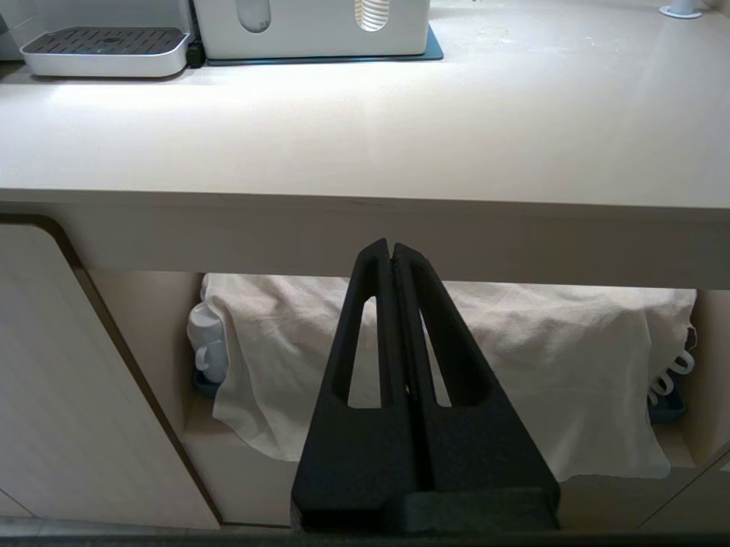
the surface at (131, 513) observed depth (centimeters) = 97.7
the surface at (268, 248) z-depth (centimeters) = 46.3
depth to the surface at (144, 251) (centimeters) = 47.4
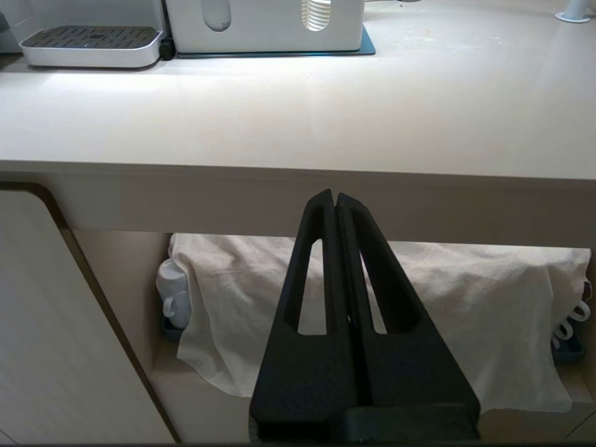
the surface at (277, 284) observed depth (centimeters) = 73.5
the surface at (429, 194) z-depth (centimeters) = 43.2
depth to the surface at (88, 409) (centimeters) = 84.9
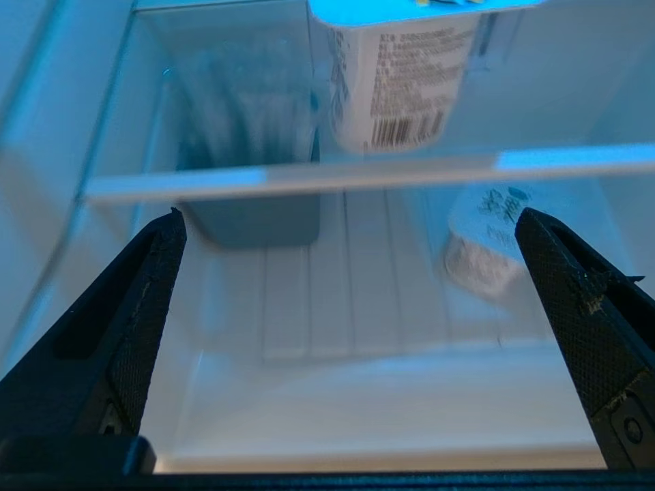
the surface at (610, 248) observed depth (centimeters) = 30.4
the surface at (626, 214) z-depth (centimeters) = 29.4
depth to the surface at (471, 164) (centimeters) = 16.4
